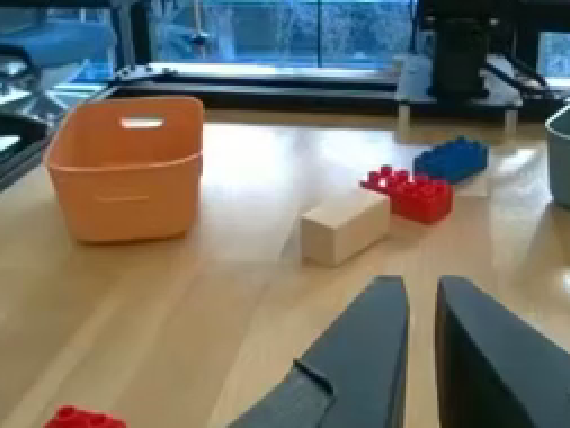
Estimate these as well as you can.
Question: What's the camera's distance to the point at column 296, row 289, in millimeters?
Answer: Maybe 455 millimeters.

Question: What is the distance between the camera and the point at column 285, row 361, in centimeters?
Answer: The camera is 38.9 centimeters from the point at column 285, row 361.

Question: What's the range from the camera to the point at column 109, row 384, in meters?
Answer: About 0.379 meters.

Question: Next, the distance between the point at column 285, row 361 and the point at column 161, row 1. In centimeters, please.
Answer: approx 223.9 centimeters

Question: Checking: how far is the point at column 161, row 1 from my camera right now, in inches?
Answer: Close to 96.2 inches.

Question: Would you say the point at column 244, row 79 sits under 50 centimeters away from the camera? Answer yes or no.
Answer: No.

